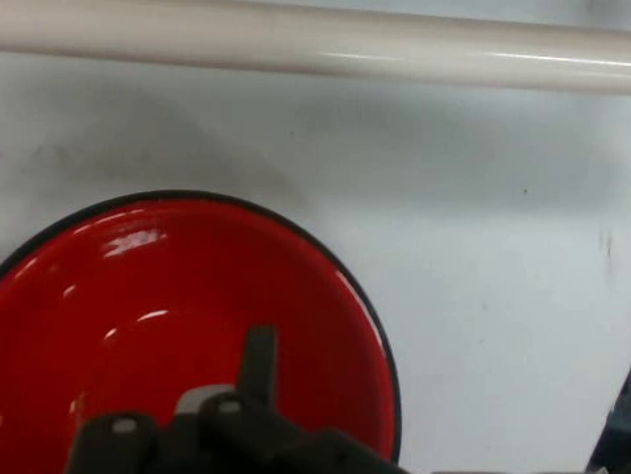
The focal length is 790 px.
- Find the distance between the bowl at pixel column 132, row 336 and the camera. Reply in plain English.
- The z-distance from the camera to the bowl at pixel column 132, row 336 is 12.7 in.
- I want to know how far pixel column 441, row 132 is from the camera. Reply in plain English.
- Pixel column 441, row 132 lies at roughly 14.3 in from the camera.
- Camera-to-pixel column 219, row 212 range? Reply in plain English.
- The distance between the lens and pixel column 219, row 212 is 11.1 in.
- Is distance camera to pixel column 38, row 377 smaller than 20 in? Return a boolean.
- True
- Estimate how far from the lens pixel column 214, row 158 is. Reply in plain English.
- From the look of it, pixel column 214, row 158 is 13.5 in from the camera.
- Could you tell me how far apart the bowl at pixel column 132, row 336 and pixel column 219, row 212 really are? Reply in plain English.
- Going straight from the bowl at pixel column 132, row 336 to pixel column 219, row 212 covers 2.9 in.
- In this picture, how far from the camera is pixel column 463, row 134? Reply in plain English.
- In this image, the depth of pixel column 463, row 134 is roughly 14.3 in.
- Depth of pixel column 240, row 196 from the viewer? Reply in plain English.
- Pixel column 240, row 196 appears at a camera distance of 13.5 in.
